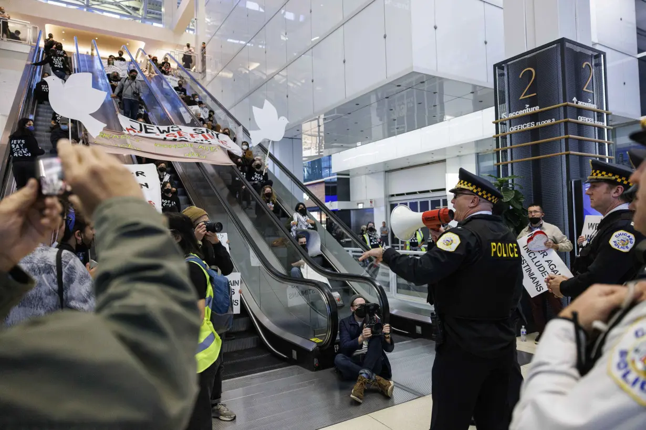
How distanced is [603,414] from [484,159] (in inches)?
650

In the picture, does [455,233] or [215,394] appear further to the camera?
[215,394]

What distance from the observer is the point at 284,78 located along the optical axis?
11.8 meters

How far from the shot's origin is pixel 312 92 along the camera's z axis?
10523 mm

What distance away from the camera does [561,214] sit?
5594mm

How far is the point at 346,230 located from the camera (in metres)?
8.65

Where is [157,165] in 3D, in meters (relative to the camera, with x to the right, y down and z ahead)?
(-3.65, -1.09, 9.24)

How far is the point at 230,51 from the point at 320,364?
534 inches

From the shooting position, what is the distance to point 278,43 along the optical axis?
39.8ft

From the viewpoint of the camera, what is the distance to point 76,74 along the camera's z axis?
17.7 ft

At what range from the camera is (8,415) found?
0.48m

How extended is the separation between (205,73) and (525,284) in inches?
687

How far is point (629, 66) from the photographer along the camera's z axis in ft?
31.5

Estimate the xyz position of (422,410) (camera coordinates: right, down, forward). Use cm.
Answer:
(91, 181, 387)

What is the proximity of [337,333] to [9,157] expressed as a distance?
6.66 meters

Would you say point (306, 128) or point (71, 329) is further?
point (306, 128)

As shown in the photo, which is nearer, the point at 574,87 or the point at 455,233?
the point at 455,233

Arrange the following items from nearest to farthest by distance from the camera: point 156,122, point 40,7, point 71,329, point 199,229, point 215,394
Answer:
point 71,329 < point 199,229 < point 215,394 < point 156,122 < point 40,7

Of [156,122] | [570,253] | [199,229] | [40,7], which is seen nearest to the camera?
[199,229]

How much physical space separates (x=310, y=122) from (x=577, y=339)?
421 inches

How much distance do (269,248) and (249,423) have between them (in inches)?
159

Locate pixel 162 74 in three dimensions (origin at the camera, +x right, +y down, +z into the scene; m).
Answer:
(-5.51, -4.81, 14.38)

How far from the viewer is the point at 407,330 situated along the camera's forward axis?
6645mm
